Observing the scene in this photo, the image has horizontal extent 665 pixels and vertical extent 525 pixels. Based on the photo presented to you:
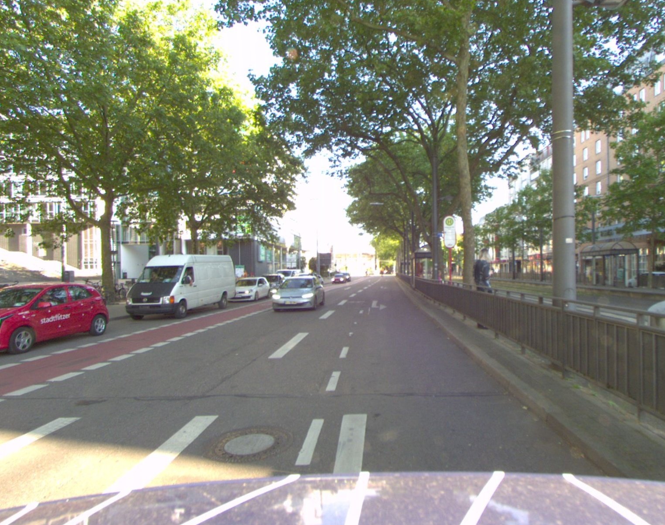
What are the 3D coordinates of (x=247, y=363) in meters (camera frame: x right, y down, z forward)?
(-1.59, 1.93, 7.68)

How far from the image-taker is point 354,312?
16314 mm

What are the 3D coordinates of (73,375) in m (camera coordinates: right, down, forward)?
(-4.51, 2.00, 7.33)

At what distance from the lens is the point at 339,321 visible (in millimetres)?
13284

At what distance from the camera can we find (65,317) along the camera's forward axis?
10.2 m

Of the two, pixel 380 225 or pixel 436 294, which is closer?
pixel 436 294

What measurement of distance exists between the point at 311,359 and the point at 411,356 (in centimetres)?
194

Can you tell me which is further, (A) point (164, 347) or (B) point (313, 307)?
(B) point (313, 307)

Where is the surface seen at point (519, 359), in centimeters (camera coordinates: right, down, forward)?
(309, 160, 627)

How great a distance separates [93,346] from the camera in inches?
410

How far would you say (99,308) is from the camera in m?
11.4

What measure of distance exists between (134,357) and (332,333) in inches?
182

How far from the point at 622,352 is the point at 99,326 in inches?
470

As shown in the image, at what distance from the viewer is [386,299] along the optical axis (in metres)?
22.7

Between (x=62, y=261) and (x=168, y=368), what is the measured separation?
224 feet

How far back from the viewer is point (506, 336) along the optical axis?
6729 millimetres

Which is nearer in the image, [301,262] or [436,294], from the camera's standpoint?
[436,294]

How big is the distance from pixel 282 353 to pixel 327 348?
983 mm

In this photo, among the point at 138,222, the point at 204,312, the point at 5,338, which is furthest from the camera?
the point at 138,222

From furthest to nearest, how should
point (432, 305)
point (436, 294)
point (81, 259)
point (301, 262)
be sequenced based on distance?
point (81, 259) > point (301, 262) > point (432, 305) > point (436, 294)

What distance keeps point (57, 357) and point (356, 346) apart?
6.44m

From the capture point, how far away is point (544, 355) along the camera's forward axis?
5.16 metres

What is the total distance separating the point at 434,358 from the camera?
7.25m
